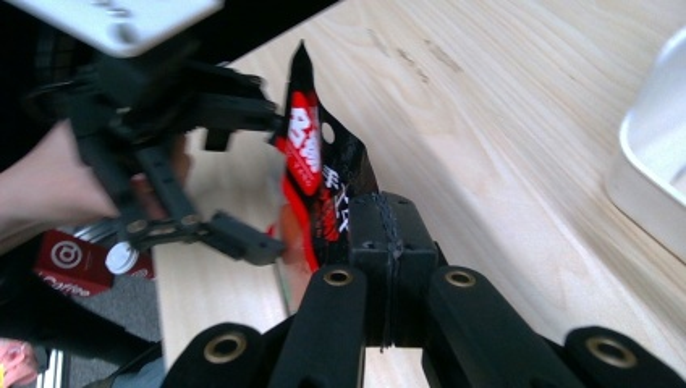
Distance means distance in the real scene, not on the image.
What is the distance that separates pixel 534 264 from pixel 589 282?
27 millimetres

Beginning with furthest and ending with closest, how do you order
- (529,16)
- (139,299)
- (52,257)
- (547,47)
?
1. (139,299)
2. (52,257)
3. (529,16)
4. (547,47)

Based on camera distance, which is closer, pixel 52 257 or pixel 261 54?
pixel 261 54

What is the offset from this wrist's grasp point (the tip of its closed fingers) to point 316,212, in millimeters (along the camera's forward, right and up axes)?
(50, -21, 0)

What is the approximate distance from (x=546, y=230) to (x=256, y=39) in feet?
1.20

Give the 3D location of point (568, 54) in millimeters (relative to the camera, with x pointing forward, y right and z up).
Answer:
(258, 168, 104)

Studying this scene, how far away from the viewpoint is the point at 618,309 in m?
0.18

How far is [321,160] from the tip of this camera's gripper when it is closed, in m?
0.06

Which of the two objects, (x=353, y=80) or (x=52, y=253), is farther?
(x=52, y=253)

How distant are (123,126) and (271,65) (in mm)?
208

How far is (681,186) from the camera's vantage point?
19.6 centimetres

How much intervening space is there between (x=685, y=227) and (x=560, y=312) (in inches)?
2.67

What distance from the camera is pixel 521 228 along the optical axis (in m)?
0.21

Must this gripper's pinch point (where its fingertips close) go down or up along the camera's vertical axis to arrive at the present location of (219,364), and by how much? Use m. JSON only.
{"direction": "down", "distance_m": 0.018}

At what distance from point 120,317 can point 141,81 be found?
1.10 m

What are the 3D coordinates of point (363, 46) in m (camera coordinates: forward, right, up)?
(0.331, 0.020, 0.141)

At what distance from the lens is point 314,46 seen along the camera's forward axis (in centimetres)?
35.2

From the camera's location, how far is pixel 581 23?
0.876 feet

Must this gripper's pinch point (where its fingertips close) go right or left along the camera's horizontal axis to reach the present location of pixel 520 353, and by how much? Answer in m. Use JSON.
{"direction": "right", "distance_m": 0.018}

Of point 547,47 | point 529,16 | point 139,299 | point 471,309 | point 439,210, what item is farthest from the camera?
point 139,299

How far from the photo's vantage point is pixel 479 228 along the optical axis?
8.64 inches

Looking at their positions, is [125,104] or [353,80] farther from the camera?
[353,80]

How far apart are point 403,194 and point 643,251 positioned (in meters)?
0.14

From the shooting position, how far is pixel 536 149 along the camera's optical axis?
232 mm

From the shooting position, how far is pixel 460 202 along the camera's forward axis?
23.1 centimetres

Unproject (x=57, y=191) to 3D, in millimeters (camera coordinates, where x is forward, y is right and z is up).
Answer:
(204, -167, 2)

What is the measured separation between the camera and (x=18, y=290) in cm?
28.2
